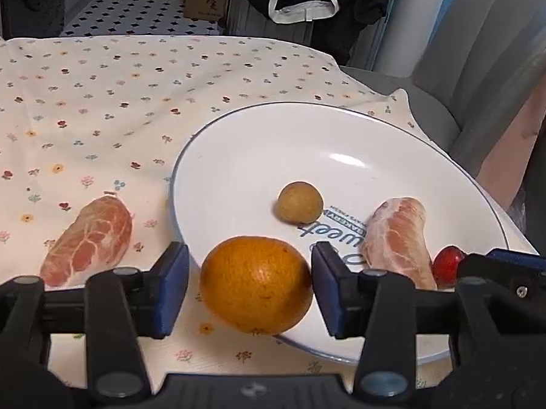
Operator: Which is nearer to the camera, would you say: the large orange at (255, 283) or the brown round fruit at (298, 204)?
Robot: The large orange.
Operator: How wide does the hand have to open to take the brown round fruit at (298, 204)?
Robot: 1.1 inches.
